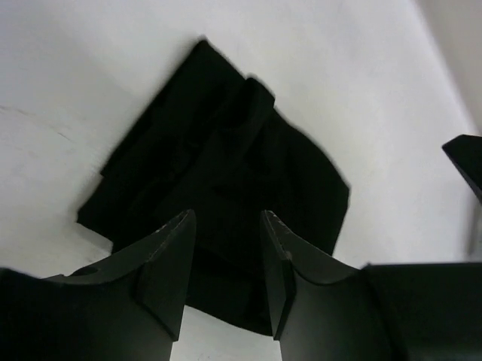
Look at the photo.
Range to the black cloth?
Its depth is about 218 mm.

